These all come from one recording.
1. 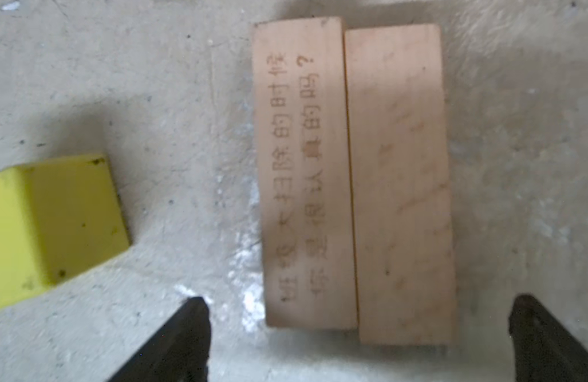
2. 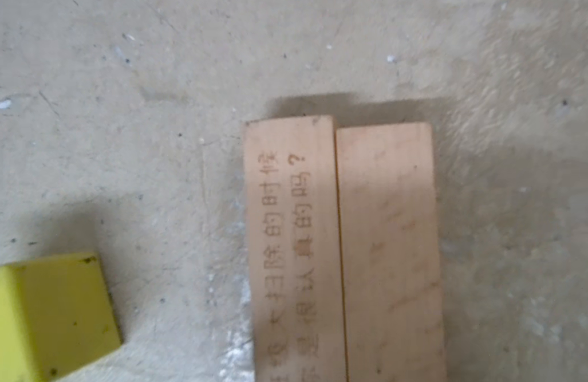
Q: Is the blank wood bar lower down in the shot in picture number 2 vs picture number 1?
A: Yes.
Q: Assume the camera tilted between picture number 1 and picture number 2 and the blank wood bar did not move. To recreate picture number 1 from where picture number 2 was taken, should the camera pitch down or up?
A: Down.
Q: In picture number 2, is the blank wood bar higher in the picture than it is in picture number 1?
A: No.
